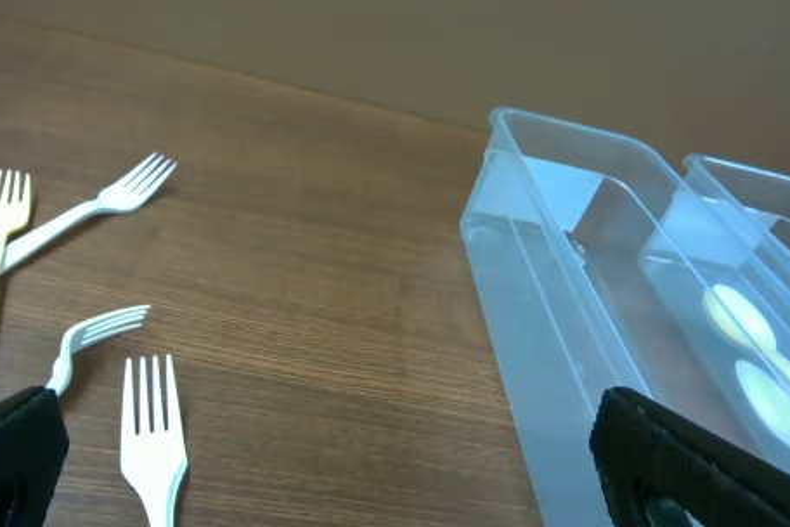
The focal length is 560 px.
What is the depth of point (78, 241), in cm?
33.7
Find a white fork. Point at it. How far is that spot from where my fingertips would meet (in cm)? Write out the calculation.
Where the fingertips would meet: at (328, 415), depth ≈ 9.5 cm
White fork: at (160, 423), depth ≈ 25.3 cm
Forward = object depth - fingertip depth = 25.3 - 9.5 = 15.8 cm
Right of the fingertips ≈ -7.7 cm
Down from the fingertips ≈ 6.0 cm
Distance = sqrt(forward^2 + right^2 + down^2) = sqrt(15.8^2 + (-7.7)^2 + 6.0^2) = 18.6 cm
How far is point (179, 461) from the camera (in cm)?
24.0
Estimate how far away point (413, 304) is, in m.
0.365
